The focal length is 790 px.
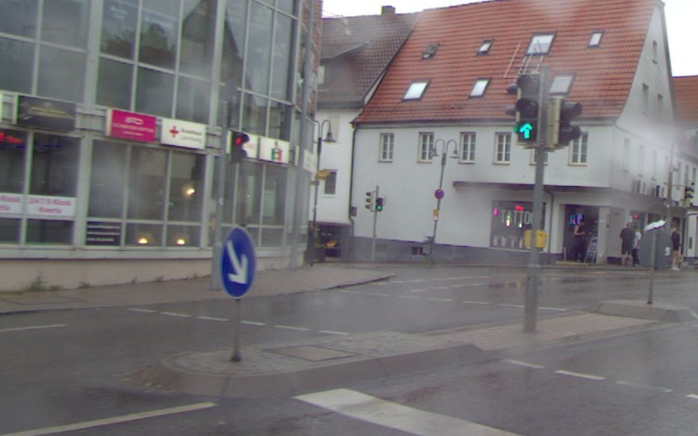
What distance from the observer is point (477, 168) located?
112 feet

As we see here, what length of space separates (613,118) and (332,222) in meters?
15.7

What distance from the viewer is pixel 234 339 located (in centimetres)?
676

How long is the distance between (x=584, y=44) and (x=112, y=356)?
2644cm

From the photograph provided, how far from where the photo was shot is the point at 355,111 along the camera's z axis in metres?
38.3

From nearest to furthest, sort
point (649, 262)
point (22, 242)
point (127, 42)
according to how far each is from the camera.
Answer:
point (649, 262) < point (22, 242) < point (127, 42)

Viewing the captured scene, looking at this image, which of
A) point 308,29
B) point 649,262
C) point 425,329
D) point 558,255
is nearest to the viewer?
point 425,329

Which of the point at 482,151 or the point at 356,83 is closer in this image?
the point at 482,151

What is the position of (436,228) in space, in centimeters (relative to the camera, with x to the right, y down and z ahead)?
(399, 43, 3533)

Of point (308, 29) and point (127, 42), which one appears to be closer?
point (127, 42)

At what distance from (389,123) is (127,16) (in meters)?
23.4

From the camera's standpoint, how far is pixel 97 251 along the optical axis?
561 inches

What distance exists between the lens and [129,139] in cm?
1458

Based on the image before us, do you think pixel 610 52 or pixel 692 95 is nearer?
pixel 610 52

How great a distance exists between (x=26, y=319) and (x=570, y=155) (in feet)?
77.6

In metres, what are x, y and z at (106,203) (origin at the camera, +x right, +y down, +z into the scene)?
(-4.55, -0.27, 15.82)

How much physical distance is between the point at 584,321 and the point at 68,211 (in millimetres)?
8654

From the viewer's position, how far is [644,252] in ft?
38.1

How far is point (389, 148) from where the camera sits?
36994mm

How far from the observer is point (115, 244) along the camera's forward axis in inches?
567

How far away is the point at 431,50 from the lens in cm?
3929

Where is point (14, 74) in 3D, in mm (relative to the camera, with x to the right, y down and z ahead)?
(-5171, -2174, 13108)

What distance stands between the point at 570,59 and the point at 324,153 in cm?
1275
